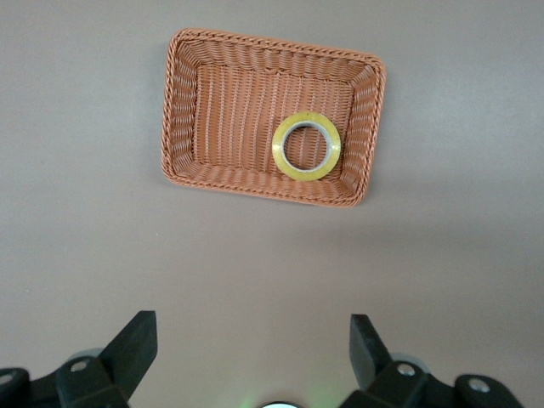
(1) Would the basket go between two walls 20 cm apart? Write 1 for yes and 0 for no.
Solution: 0
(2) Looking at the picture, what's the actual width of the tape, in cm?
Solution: 11.2 cm
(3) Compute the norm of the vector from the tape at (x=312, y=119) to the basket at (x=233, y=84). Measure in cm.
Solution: 15.7 cm
